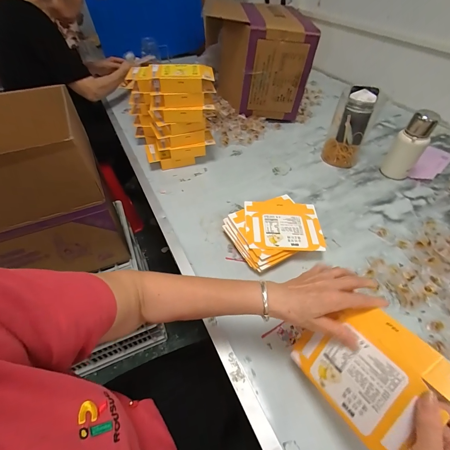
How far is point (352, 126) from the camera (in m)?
0.706
